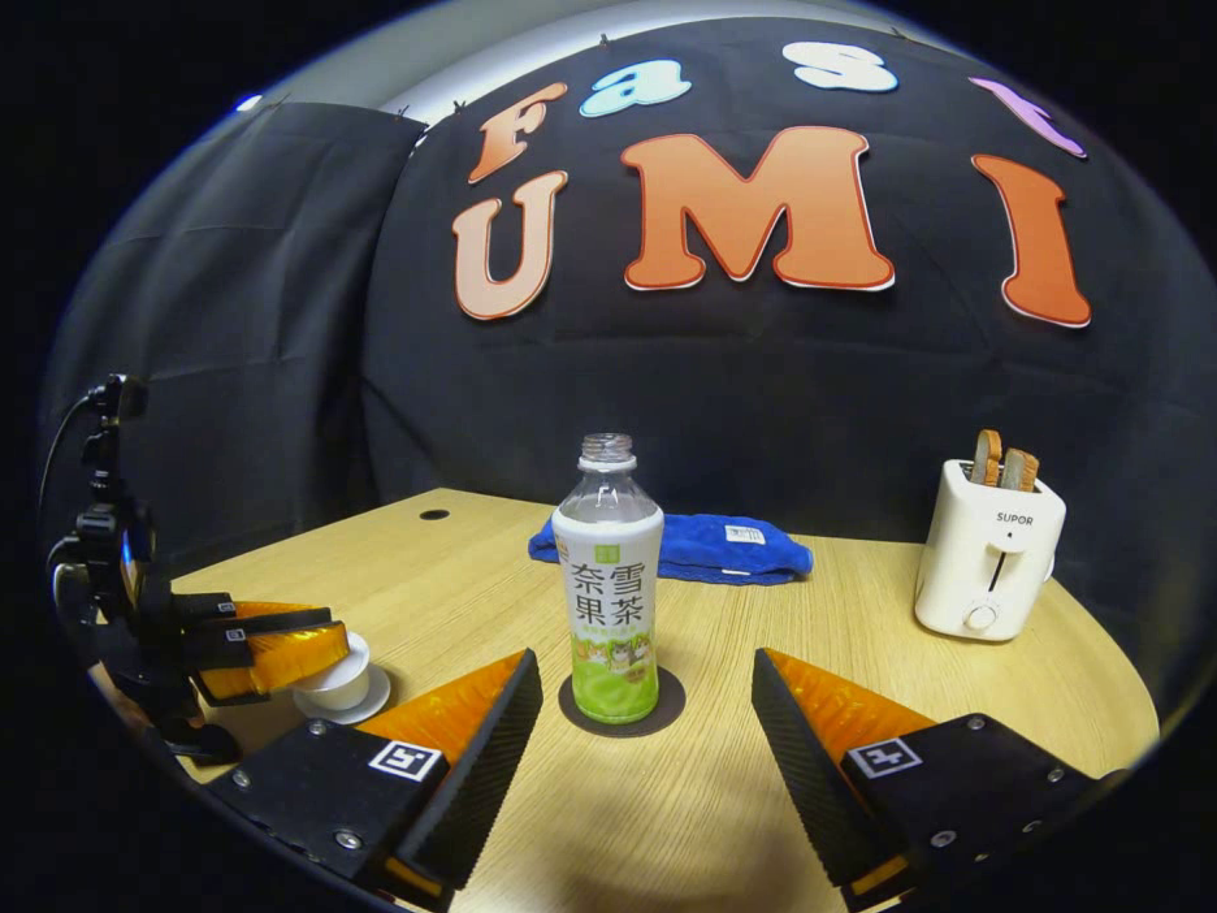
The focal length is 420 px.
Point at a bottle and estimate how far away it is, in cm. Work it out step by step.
Location: (613, 585)
Opposite edges: (563, 579), (657, 579)
Size in pixels = 657 − 563 = 94 px
Physical size ≈ 4.5 cm
Depth = focal length × physical size / size in pixels = 420 × 4.5 / 94 = 20.1 cm
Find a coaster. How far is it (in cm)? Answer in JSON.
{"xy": [665, 709], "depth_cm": 23.2}
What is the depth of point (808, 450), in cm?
45.4
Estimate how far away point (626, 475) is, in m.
0.20
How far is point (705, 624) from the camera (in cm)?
33.7
